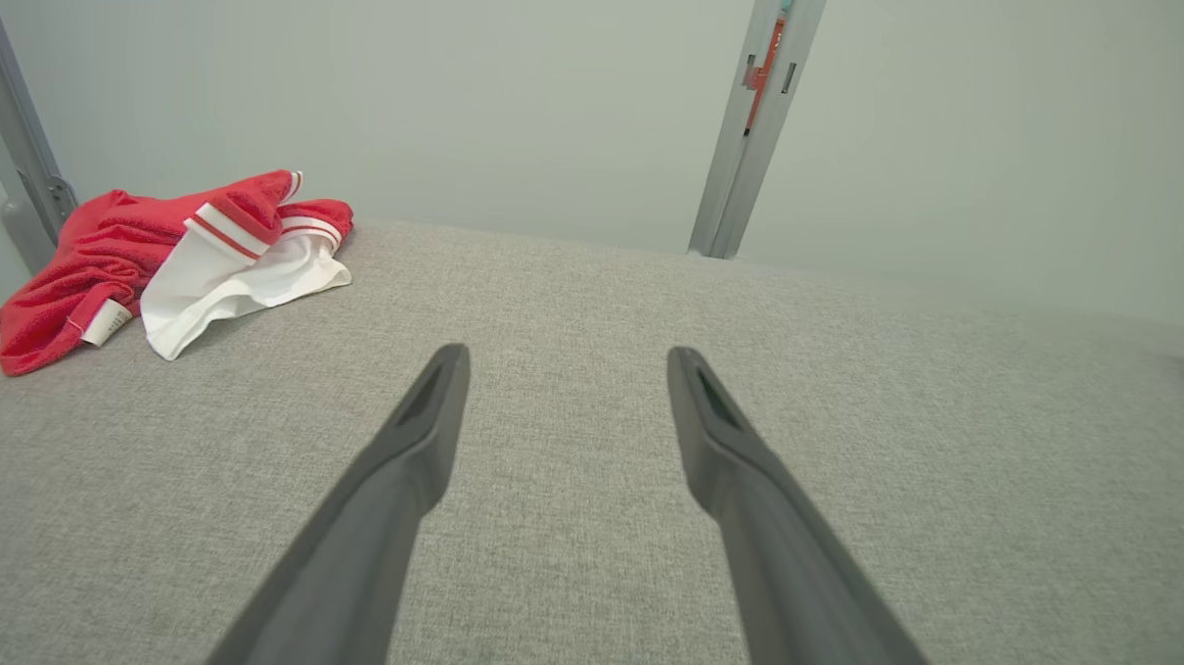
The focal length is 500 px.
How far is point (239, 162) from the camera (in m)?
0.703
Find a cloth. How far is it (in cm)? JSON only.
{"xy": [214, 283], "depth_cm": 28.2}
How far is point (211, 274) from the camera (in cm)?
27.9
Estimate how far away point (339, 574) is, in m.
0.062
